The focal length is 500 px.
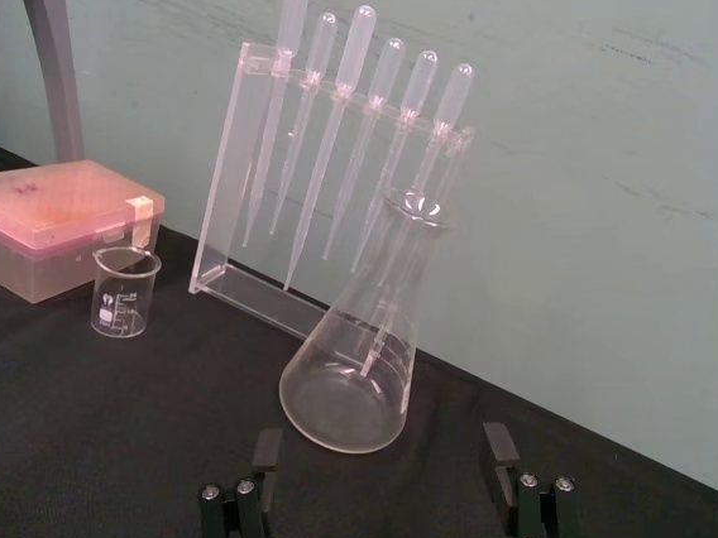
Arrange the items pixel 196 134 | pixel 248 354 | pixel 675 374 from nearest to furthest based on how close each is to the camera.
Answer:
pixel 248 354 → pixel 675 374 → pixel 196 134

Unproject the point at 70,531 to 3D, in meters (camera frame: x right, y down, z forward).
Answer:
(-0.124, 0.113, 0.211)

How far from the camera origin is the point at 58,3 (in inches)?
13.39

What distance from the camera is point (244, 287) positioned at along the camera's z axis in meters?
0.412

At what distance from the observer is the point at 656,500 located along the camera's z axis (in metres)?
0.354

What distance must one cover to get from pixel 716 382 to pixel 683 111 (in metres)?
0.325

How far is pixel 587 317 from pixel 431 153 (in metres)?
0.407

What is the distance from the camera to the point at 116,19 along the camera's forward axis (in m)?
0.703

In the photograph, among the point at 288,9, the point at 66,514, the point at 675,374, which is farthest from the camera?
the point at 675,374

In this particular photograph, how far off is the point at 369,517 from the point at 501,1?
532mm

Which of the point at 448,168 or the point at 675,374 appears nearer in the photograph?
the point at 448,168

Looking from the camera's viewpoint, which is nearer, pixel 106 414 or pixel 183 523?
pixel 183 523

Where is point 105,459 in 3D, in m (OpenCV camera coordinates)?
(-0.126, 0.095, 0.245)

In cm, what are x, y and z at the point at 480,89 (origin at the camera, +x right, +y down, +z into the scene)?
(14.2, -21.0, 57.8)

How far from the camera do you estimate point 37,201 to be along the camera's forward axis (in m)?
0.328

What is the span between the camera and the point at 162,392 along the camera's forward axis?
293mm

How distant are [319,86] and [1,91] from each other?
75.0 cm

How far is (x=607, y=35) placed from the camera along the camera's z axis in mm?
522

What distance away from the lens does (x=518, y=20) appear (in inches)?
21.43

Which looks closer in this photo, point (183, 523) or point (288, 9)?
point (183, 523)

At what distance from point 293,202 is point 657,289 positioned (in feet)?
1.515

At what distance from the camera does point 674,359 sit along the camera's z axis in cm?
60.5

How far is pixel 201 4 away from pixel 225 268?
43.3cm
